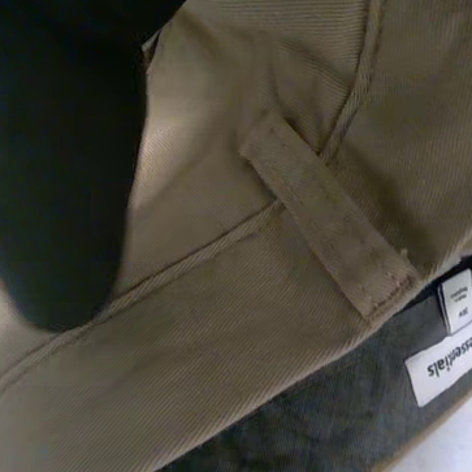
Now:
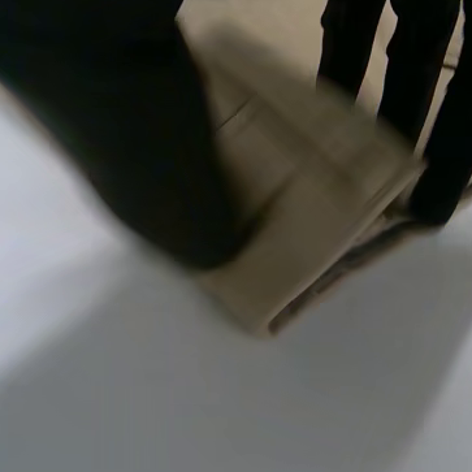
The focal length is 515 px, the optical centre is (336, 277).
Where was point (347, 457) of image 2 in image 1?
out of view
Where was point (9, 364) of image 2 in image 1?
out of view
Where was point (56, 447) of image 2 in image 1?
out of view
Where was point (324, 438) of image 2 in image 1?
out of view
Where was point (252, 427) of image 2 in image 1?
out of view
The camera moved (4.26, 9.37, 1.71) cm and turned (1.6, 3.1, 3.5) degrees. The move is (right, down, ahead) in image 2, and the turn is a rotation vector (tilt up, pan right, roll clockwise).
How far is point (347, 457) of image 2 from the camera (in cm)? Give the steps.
In image 1: out of view, so can't triangulate
Estimated depth ≈ 12.6 cm
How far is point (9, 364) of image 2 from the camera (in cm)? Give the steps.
In image 1: out of view, so can't triangulate
Estimated depth ≈ 11.7 cm
